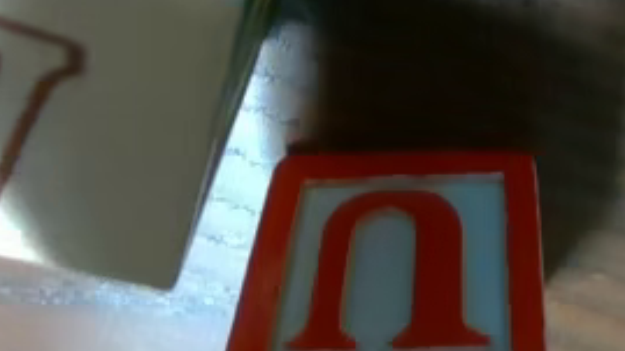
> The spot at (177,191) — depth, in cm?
4.9 cm
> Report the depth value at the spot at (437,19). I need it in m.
0.071 m
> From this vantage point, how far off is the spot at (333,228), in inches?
3.1 in
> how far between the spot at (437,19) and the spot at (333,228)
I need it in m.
0.024 m
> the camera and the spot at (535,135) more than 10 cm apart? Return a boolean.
False
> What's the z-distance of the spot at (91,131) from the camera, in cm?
4.6 cm
